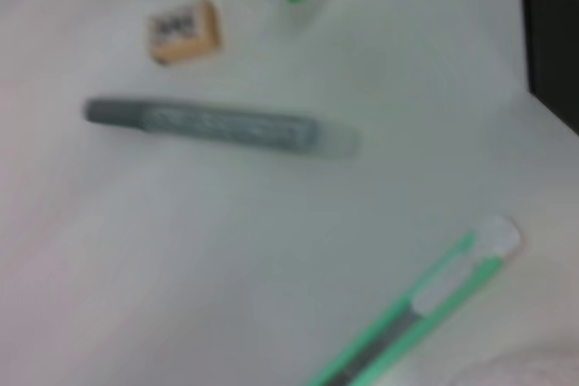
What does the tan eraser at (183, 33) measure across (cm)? ~3.3 centimetres.
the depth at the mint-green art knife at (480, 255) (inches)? ~9.5 inches.
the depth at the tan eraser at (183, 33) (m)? ~0.298 metres.
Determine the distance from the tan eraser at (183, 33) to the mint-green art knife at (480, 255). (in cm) ~16.5 centimetres.
